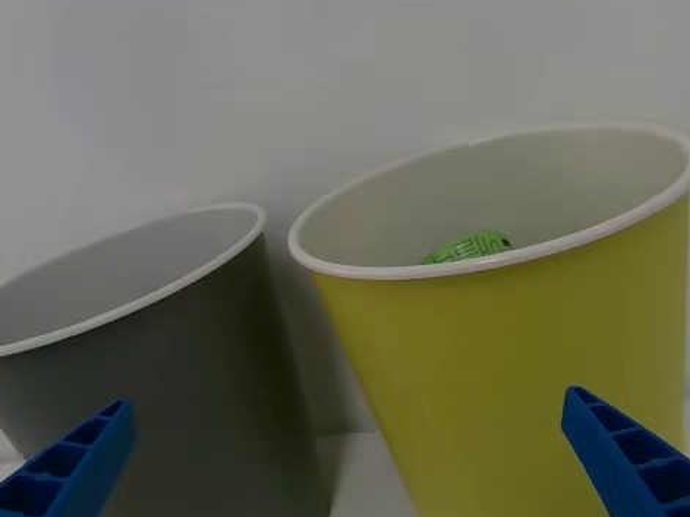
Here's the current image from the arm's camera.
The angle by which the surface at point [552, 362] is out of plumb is 9 degrees.
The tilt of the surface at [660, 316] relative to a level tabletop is 82 degrees.
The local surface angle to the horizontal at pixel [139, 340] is 80 degrees.
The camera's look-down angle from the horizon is 20 degrees.
